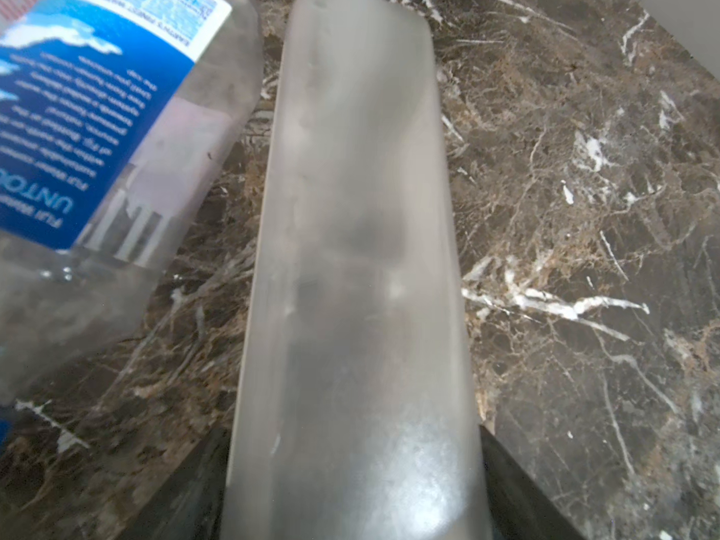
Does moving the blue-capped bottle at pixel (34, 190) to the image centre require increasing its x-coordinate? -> yes
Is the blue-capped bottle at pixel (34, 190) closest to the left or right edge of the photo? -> left
